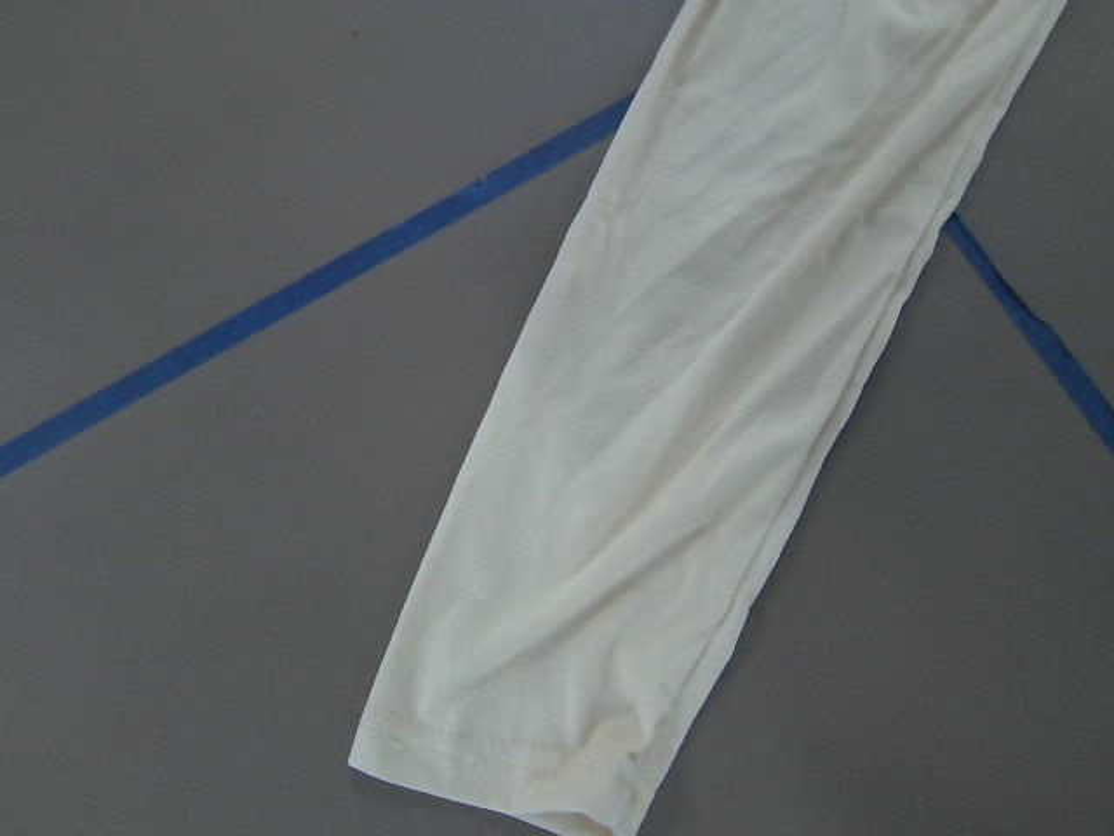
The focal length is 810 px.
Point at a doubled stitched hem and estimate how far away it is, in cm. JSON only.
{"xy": [570, 793], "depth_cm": 23.9}
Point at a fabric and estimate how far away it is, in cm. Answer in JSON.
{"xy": [794, 152], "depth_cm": 28.4}
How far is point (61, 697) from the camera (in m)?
0.255
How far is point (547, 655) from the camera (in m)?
0.251
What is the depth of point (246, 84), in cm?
29.5
